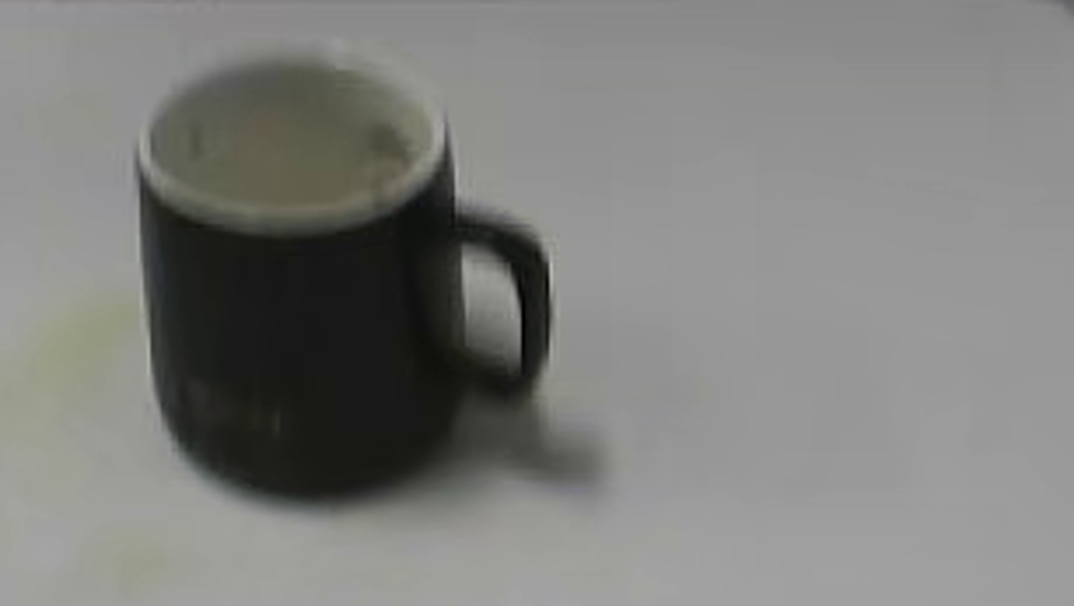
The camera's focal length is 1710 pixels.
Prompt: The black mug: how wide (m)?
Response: Approximately 0.101 m

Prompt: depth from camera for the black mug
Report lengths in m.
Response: Approximately 0.415 m

